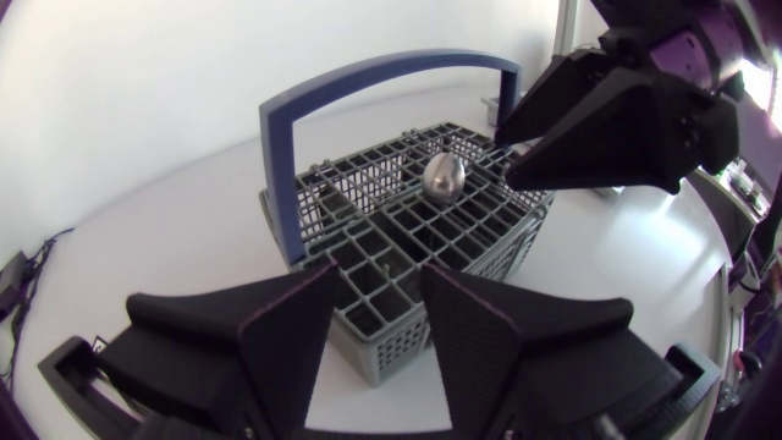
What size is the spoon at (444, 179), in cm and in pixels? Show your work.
Actual size: about 3.4 cm
Edges: (444, 153), (444, 203)
Size in the image = 203 - 153 = 50 px
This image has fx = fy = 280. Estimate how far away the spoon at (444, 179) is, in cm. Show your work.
Distance = focal length * actual size / size in the image = 280 * 3.4 / 50 = 19.0 cm
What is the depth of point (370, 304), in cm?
12.8
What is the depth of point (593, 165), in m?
0.091
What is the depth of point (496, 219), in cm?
17.5
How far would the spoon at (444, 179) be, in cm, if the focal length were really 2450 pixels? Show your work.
Distance = focal length * actual size / size in the image = 2450 * 3.4 / 50 = 166.6 cm
